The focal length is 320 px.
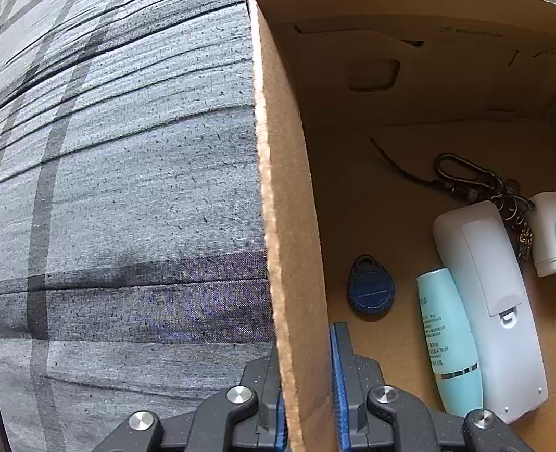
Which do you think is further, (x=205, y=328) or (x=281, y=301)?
(x=205, y=328)

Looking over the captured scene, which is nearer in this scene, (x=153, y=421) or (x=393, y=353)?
(x=153, y=421)

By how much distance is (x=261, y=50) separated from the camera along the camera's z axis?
99 millimetres

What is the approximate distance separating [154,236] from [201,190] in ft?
0.146

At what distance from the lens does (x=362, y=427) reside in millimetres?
67

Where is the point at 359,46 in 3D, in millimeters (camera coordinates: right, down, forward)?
(38, -91, 138)

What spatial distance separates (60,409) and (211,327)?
16.0 cm

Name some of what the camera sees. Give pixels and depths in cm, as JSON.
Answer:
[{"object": "blue oval key fob", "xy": [370, 289], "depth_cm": 17.0}, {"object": "metal carabiner keychain", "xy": [465, 179], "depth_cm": 17.8}, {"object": "mint-green tube", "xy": [448, 341], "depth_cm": 13.9}, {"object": "white plug adapter", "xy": [548, 234], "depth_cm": 14.1}]

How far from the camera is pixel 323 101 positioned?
0.177 metres

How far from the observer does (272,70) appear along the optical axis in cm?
10.6

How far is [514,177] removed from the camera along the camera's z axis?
0.175 metres

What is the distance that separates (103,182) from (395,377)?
0.814 feet

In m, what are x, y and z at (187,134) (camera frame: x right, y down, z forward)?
(-0.068, -0.068, 0.225)

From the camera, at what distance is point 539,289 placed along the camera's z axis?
153 millimetres

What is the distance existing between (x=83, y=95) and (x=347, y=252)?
297 millimetres

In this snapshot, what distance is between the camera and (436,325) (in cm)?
14.6

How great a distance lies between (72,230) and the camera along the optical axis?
0.726ft

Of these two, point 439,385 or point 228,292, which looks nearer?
point 439,385
